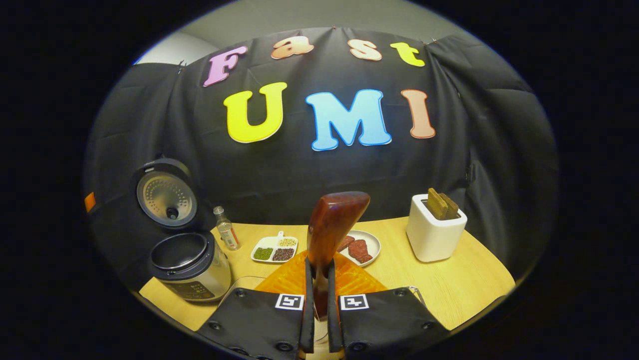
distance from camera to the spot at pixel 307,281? Roughly 8.2 centimeters.
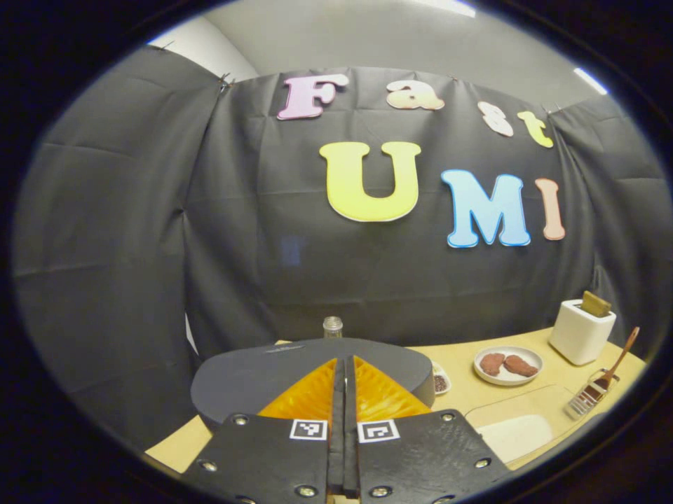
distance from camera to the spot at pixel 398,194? Roughly 68.7 centimeters.
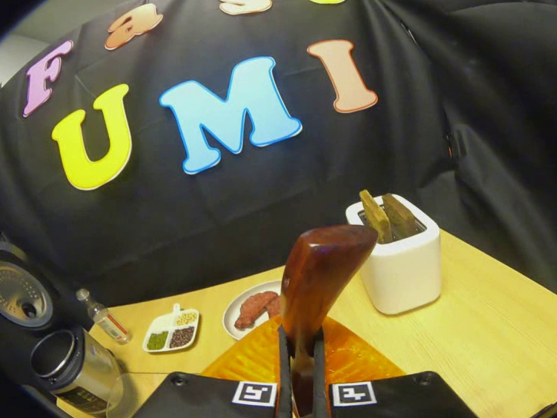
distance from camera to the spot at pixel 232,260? Roughly 77.4 centimeters.
